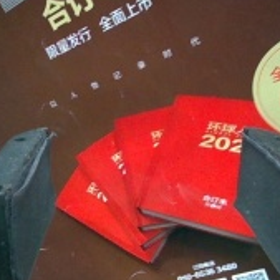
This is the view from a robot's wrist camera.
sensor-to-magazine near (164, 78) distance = 16.3 centimetres
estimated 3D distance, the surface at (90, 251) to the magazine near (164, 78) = 9.7 centimetres
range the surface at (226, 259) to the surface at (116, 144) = 7.5 centimetres
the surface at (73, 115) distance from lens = 18.0 centimetres
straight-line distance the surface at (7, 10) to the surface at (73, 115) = 6.0 centimetres
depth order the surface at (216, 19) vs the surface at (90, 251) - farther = the surface at (90, 251)
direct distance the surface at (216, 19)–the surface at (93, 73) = 6.1 centimetres
